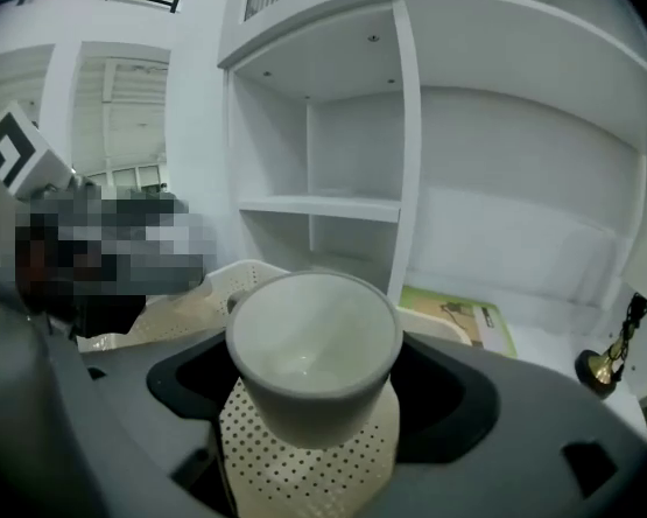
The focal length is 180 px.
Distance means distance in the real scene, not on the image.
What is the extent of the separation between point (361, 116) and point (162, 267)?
1.463 ft

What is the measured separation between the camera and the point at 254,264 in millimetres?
315

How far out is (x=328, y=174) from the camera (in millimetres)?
417

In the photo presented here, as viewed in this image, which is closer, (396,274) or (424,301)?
(396,274)

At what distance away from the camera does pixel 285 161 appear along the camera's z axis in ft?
1.14

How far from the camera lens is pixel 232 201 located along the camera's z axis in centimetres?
27.6

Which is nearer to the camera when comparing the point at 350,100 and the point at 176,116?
the point at 350,100

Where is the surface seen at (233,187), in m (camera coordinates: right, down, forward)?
(-0.153, -0.121, 0.265)

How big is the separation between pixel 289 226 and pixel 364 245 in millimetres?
197

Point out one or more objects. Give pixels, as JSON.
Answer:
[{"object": "cup", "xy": [314, 351]}]

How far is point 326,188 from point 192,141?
89.1 centimetres

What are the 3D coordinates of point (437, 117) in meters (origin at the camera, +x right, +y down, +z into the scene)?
(0.241, -0.288, 0.264)

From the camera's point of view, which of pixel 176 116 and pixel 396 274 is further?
pixel 176 116

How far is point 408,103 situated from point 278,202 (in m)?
0.20

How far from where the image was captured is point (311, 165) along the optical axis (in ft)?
1.39

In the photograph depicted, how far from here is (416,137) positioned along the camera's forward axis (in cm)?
12.8

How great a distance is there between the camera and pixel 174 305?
0.21m

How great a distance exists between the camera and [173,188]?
1.01 meters
